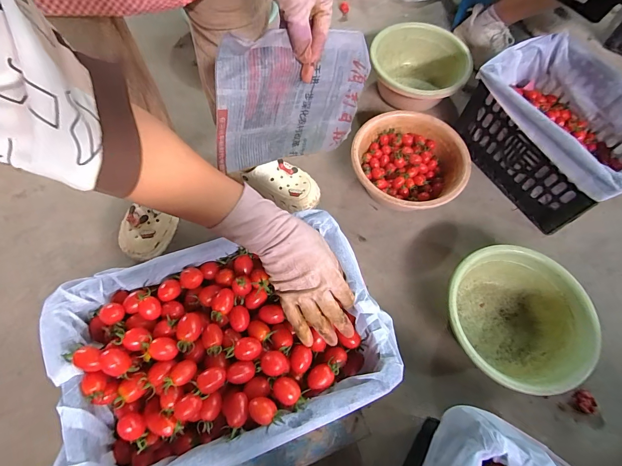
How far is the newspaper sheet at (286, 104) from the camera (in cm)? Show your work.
Endpoints: (215, 69), (371, 69)
True span ≈ 21.7 cm
Span in pixels = 371 − 215 = 156 px
Focal length ≈ 330 px
Distance = focal length × true span ÷ span in pixels = 330 × 21.7 ÷ 156 = 45.9 cm
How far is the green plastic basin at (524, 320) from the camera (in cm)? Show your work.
Endpoints: (449, 321), (600, 321)
True span ≈ 29.4 cm
Span in pixels = 600 − 449 = 151 px
Distance = focal length × true span ÷ span in pixels = 330 × 29.4 ÷ 151 = 64.3 cm
